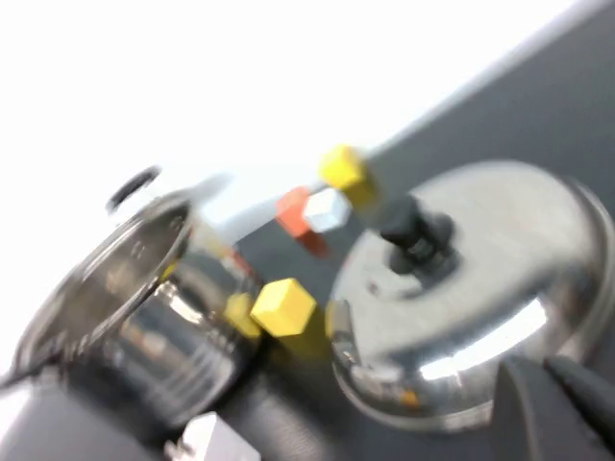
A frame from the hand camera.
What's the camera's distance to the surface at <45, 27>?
65.5 cm
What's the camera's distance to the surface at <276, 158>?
73.3 cm
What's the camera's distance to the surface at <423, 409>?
37.6 cm
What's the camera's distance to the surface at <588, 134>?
48.2 cm
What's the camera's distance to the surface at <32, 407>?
75.6 cm
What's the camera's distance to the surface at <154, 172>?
71.2 cm
